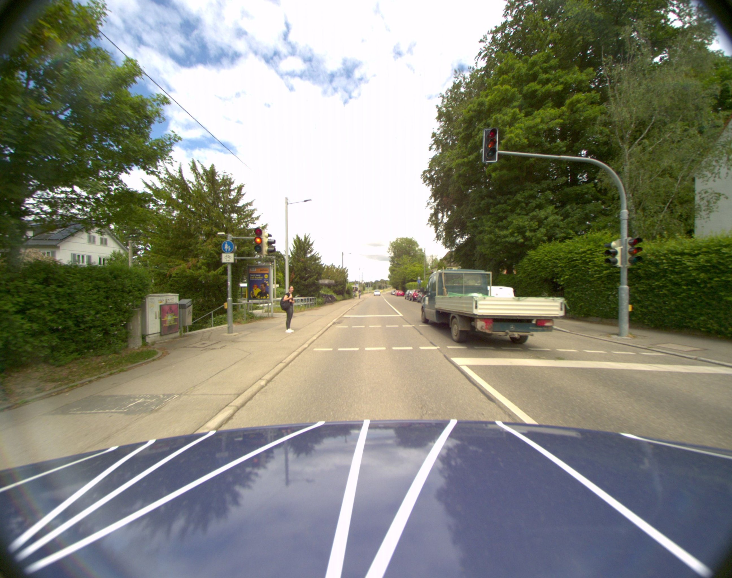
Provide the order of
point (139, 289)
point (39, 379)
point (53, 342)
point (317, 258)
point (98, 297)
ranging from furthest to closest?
1. point (317, 258)
2. point (139, 289)
3. point (98, 297)
4. point (53, 342)
5. point (39, 379)

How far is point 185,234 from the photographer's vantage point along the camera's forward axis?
36.6ft

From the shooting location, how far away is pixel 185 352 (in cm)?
684

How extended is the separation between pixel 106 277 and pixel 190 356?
2.57 m

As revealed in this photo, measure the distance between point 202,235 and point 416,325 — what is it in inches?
410

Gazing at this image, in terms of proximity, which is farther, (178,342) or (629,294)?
(629,294)

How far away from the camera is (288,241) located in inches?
824

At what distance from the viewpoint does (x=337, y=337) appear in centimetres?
918

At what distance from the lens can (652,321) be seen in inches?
347

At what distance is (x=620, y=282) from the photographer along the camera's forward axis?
9.84 meters

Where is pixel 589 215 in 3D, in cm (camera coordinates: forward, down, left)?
(1423, -421, -1230)

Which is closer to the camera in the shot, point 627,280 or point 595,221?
point 627,280

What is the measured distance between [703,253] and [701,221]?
8410 millimetres

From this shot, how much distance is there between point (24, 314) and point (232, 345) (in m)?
4.04

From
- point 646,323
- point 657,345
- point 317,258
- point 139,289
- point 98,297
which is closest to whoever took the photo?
point 98,297

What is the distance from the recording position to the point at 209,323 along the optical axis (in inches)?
457

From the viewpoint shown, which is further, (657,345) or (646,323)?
(646,323)

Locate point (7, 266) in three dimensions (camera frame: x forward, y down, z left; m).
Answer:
(4.49, -0.44, 6.28)

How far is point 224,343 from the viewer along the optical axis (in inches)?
314

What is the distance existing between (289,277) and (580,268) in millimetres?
18515

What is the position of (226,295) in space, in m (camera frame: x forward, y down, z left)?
(12.46, 0.17, 6.83)

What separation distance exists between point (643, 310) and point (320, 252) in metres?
21.6

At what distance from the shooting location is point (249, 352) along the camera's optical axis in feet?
22.6
